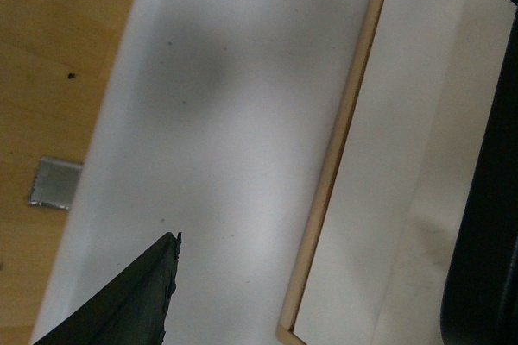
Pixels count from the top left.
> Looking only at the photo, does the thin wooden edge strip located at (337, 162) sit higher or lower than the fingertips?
Higher
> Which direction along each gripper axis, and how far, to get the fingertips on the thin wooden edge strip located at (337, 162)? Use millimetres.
38 mm right, then 67 mm down, then 152 mm forward
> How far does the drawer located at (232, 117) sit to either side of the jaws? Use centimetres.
3.7 cm left
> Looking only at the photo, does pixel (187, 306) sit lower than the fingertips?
Yes
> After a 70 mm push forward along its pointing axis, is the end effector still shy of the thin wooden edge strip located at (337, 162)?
Yes
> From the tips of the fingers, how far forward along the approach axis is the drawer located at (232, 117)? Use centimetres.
13.0 cm
